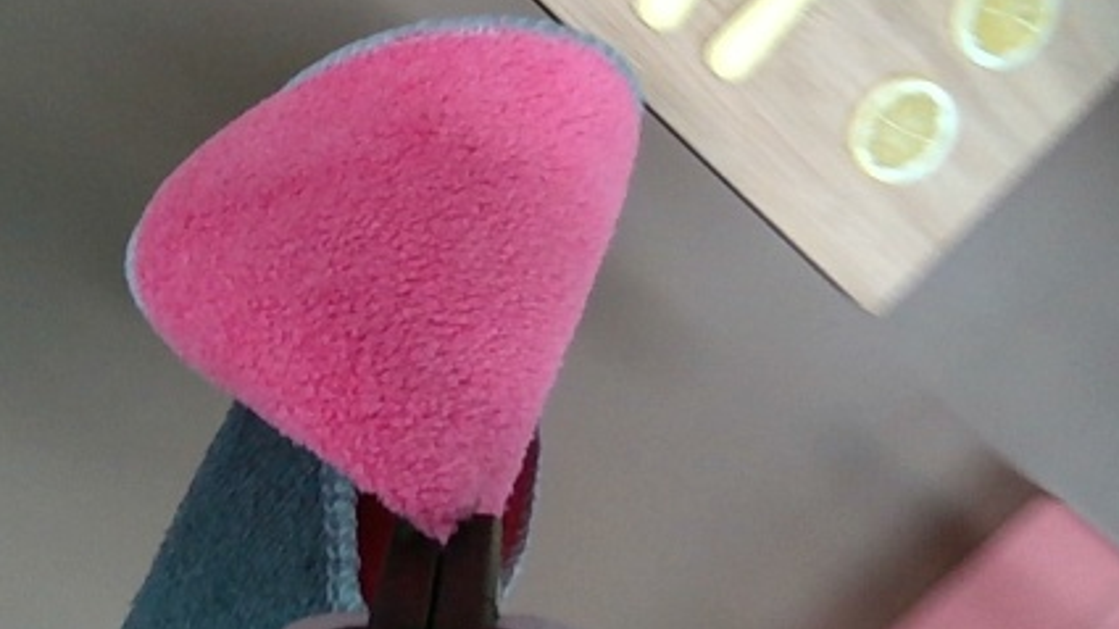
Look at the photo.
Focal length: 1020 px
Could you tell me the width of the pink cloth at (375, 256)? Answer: Around 0.075 m across.
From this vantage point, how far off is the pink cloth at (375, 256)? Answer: 0.165 m, roughly.
